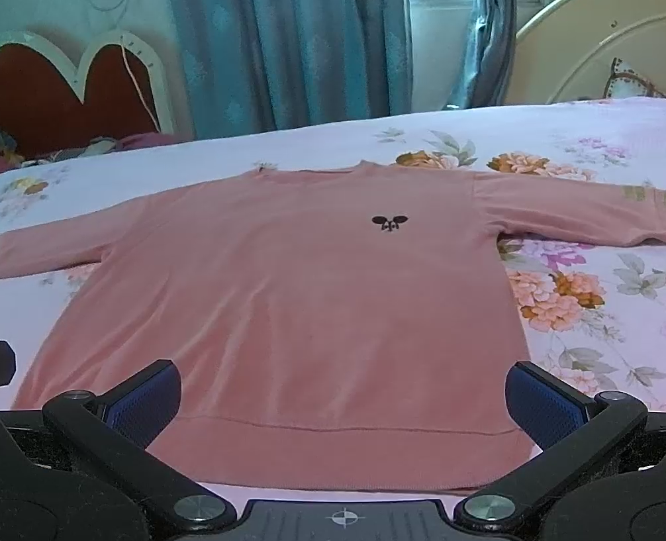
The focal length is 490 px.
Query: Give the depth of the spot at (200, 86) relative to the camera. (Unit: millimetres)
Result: 1741 millimetres
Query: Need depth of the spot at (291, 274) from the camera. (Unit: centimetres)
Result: 55.5 centimetres
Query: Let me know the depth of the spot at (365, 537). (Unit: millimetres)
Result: 54 millimetres
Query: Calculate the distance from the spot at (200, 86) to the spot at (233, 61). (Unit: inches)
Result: 6.7 inches
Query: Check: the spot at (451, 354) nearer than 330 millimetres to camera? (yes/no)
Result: no
